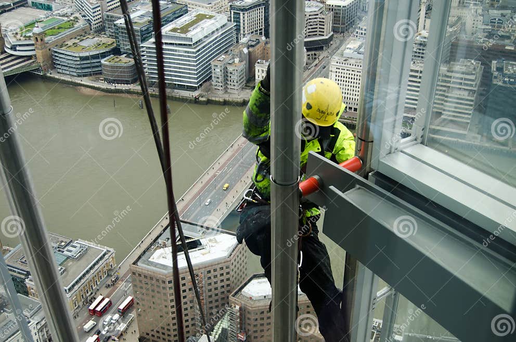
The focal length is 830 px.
The yellow safety helmet at (322, 101) less wide than 1 foot? Return a boolean.
=> True
In this picture, how far from the camera is the yellow safety helmet at (322, 101), in feet? Round it.
=> About 15 feet.
